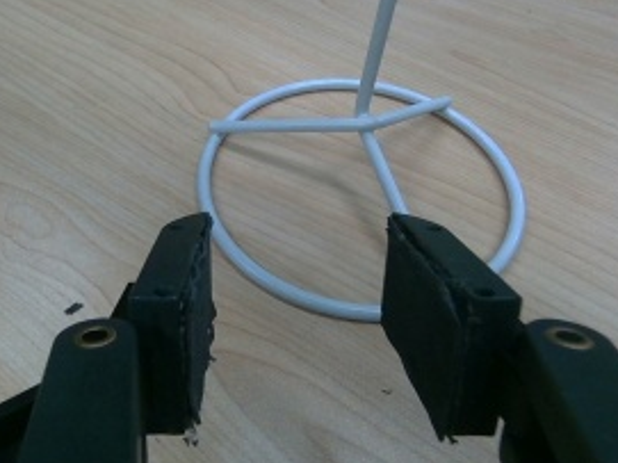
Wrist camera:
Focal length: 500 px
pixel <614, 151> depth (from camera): 0.244 metres
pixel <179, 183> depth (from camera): 0.206 metres
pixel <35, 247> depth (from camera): 0.179 metres
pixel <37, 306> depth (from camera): 0.164 metres
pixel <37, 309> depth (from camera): 0.163 metres
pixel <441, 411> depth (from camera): 0.080 metres
